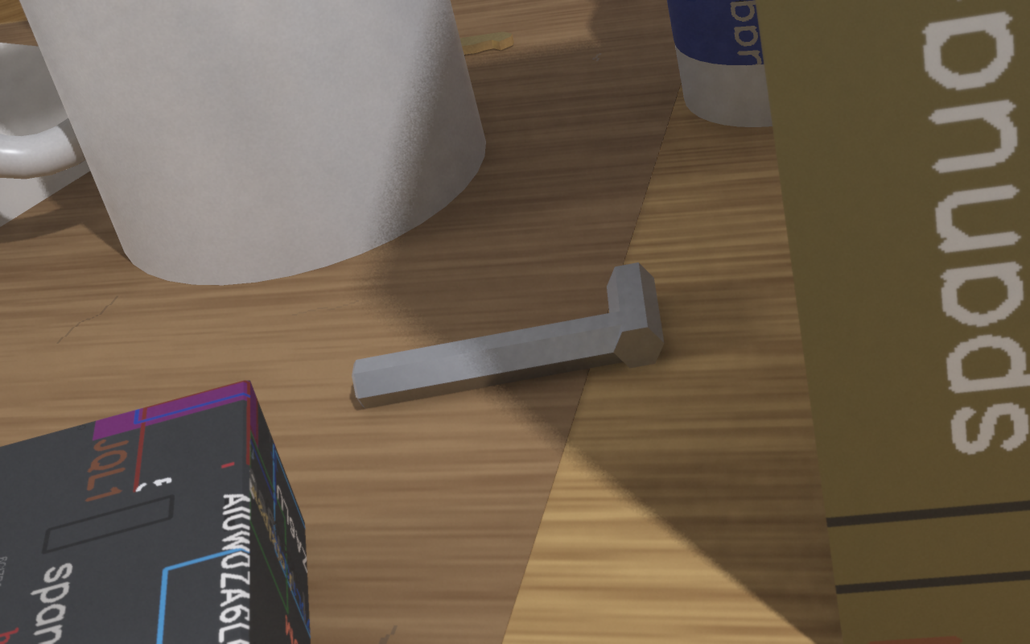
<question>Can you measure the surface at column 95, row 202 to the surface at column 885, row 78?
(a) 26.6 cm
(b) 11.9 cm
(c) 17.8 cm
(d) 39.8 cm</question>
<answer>(a)</answer>
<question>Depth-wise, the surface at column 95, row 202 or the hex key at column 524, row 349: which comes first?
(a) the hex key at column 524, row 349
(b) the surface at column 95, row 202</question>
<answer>(a)</answer>
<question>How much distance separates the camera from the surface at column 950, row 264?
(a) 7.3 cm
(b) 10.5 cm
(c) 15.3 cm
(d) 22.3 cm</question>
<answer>(c)</answer>
